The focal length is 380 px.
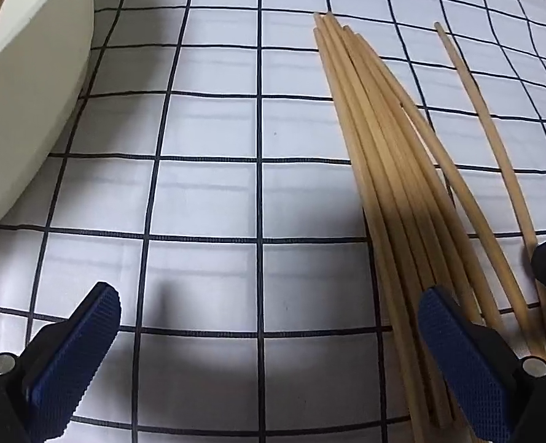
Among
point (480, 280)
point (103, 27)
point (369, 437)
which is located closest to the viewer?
point (369, 437)

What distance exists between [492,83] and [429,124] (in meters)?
0.075

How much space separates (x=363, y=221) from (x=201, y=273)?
0.235 feet

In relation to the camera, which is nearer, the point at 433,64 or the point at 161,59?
the point at 161,59

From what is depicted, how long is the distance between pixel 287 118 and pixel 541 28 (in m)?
0.265

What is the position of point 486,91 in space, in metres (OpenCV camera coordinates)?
(0.138, -0.080, 0.203)

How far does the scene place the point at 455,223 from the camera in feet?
0.524

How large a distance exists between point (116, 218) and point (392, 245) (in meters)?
0.118

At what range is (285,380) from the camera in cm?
13.2

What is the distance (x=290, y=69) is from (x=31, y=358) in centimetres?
18.0

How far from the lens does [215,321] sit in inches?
5.45

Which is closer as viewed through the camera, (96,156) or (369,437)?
(369,437)

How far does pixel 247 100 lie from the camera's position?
181 mm

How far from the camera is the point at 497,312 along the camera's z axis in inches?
5.65

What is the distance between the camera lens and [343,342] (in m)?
0.139

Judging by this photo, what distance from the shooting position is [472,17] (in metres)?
0.232

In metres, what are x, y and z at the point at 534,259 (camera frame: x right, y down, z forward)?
(0.119, 0.021, 0.141)

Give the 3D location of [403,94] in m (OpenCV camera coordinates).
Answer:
(0.071, -0.068, 0.188)

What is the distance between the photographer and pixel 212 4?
0.687 ft

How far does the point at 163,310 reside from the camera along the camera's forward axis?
137 millimetres

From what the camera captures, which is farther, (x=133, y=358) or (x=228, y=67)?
(x=228, y=67)

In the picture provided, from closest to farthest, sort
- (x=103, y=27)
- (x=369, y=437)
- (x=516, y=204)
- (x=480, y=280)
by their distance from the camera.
(x=369, y=437)
(x=480, y=280)
(x=516, y=204)
(x=103, y=27)

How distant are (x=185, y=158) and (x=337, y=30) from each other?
0.123 metres
